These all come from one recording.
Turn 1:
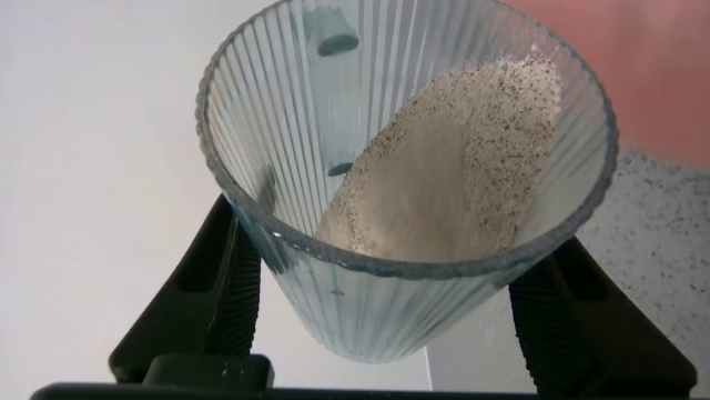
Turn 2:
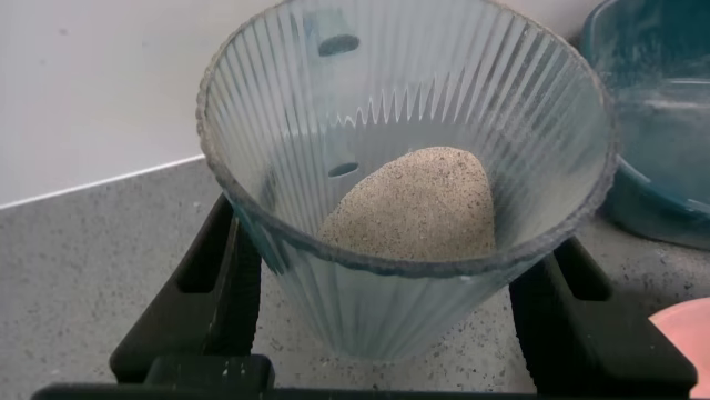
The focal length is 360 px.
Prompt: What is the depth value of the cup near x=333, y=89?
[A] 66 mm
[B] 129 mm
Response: [B]

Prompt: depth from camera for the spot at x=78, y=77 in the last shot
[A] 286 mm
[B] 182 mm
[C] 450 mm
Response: [A]

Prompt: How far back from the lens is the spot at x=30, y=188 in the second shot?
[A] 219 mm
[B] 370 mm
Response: [B]

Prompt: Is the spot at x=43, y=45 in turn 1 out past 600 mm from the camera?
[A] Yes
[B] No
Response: [B]

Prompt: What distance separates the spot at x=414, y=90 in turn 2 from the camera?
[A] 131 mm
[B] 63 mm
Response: [A]

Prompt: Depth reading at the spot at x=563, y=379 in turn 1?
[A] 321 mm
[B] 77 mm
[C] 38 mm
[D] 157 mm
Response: [B]

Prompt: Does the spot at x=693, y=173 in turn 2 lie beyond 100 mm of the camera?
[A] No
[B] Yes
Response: [B]

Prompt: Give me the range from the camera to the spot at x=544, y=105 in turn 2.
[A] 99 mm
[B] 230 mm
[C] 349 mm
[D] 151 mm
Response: [A]

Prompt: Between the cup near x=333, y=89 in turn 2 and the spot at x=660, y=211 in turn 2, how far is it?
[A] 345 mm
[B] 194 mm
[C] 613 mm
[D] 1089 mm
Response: [B]

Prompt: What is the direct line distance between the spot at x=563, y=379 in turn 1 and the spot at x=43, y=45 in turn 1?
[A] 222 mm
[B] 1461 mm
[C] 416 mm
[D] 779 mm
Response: [C]

